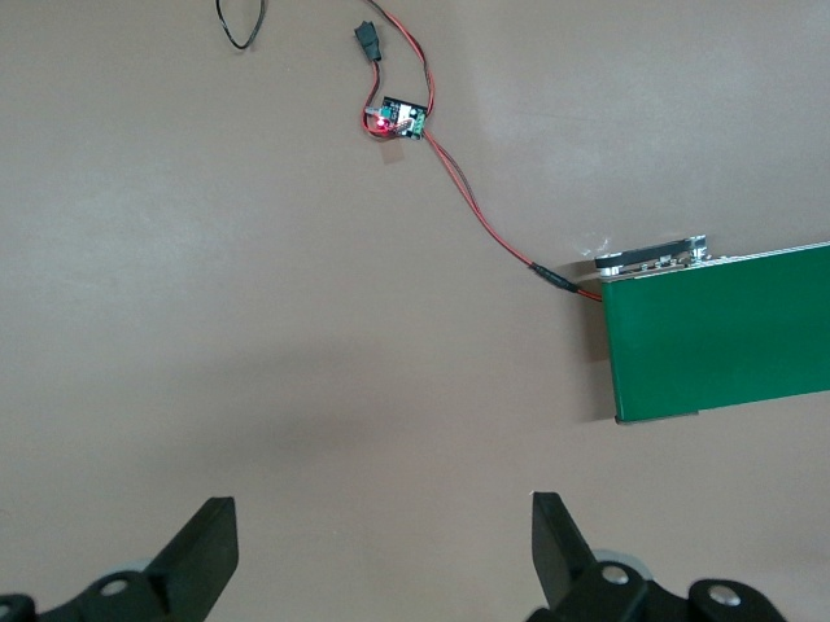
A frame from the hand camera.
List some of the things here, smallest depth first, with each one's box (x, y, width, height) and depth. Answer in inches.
- green rectangular panel: [602, 242, 228, 180], 19.8 in
- black connector: [354, 21, 27, 41], 20.6 in
- small circuit board: [377, 97, 50, 43], 21.2 in
- black connector: [529, 263, 51, 30], 22.3 in

